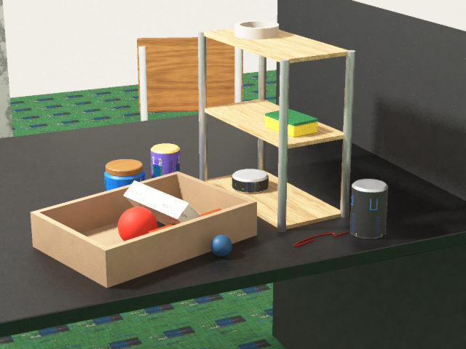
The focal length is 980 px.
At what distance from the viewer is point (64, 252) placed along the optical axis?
1.892m

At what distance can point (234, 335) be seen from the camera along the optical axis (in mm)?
3314

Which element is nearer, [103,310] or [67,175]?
[103,310]

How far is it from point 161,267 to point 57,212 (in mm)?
265

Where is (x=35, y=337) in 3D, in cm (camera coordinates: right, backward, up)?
(-66.8, -330.4, -55.0)

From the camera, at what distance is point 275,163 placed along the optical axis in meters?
2.488

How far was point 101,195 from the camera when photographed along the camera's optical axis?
2055mm

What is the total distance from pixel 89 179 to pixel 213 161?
32.8cm

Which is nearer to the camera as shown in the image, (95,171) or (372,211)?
(372,211)

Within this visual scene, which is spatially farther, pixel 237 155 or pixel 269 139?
pixel 237 155

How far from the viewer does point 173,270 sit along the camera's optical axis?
6.146 feet

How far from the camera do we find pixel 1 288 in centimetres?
180.0

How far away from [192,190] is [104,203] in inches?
8.05

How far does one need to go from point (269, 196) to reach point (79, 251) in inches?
21.54

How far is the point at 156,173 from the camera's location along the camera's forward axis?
7.235 feet

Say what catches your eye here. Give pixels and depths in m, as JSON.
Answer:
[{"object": "ball", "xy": [220, 245], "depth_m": 1.913}, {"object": "can", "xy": [250, 181], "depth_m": 2.240}]

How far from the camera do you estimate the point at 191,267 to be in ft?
6.198

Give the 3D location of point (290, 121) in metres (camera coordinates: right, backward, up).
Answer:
(0.121, -2.064, 0.113)
